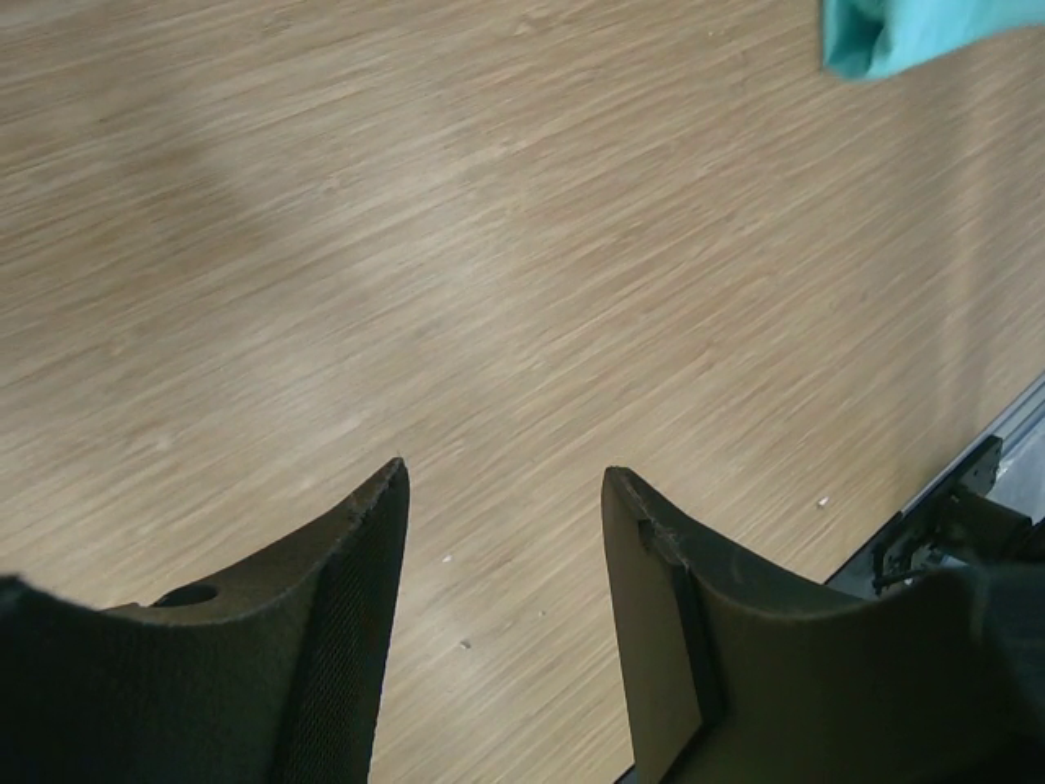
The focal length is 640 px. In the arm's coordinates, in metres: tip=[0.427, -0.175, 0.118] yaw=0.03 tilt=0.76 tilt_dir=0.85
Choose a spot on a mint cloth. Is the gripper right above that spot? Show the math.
Mint cloth: at (876, 40)
Where the gripper would land: (355, 363)
Offset right in the picture ≈ 0.260 m
Offset up in the picture ≈ 0.125 m
Picture right, in the arm's axes = (cos(yaw), sin(yaw)) = (cos(0.03), sin(0.03)) = (1.000, 0.030)
Picture up, in the arm's axes = (-sin(yaw), cos(yaw)) = (-0.030, 1.000)
Move = offset right · picture right + offset up · picture up = 0.260 · (1.000, 0.030) + 0.125 · (-0.030, 1.000) = (0.256, 0.133) m
New position = tip + move = (0.427, -0.175) + (0.256, 0.133) = (0.683, -0.042) m
Length of the move = √(0.256² + 0.133²) = 0.288 m
Lined up (within 0.02 m)? 0.288 ≥ 0.02, so no
